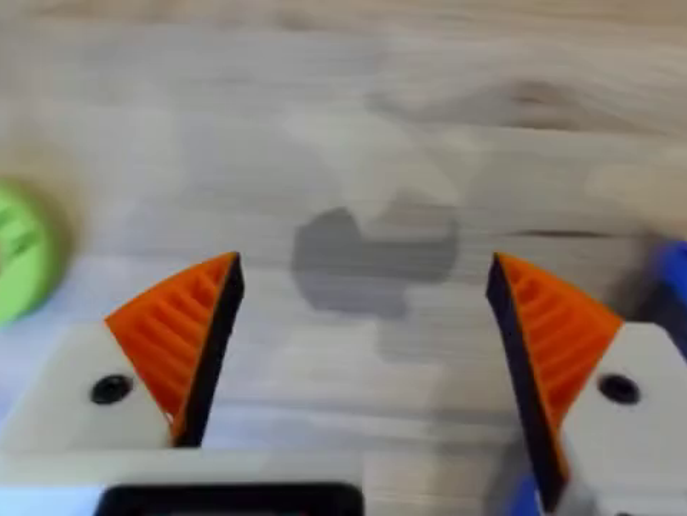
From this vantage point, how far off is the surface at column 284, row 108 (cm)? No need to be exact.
30 centimetres
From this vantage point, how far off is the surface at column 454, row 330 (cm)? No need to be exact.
32 centimetres
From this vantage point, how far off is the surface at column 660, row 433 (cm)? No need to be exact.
11 centimetres
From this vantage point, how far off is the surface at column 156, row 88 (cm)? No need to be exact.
31 centimetres
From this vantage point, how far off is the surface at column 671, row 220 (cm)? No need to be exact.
29 centimetres
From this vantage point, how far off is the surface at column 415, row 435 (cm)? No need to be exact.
33 centimetres
